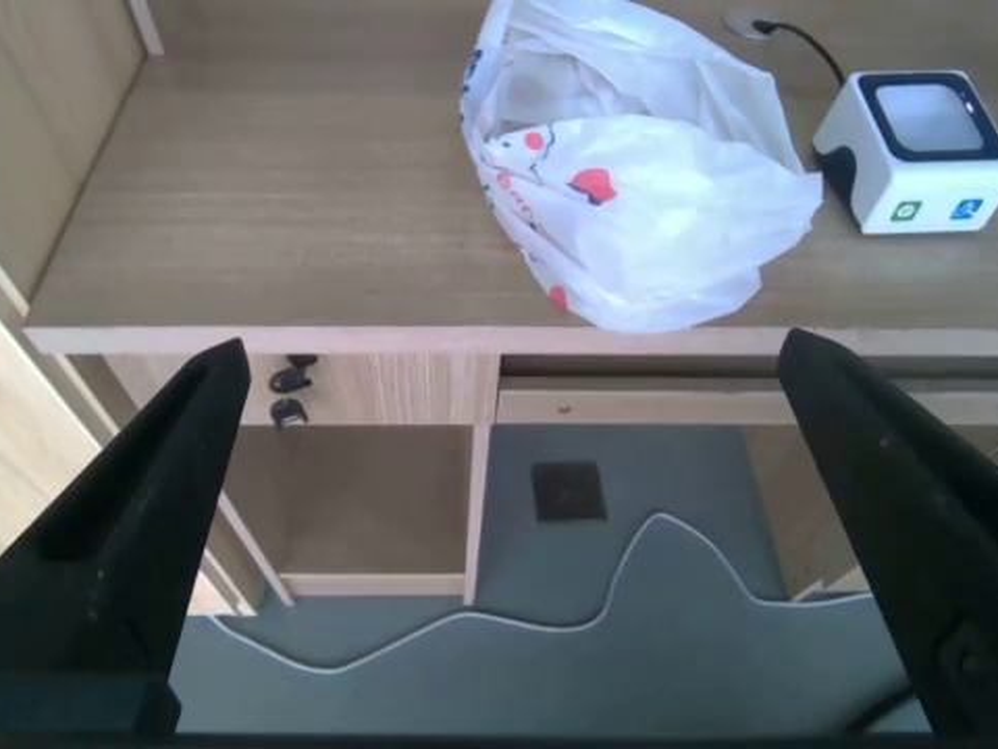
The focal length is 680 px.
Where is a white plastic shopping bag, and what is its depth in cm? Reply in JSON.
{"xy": [651, 194], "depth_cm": 37.2}
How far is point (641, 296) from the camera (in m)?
0.402
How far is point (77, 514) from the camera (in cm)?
8.8
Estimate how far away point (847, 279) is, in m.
0.477
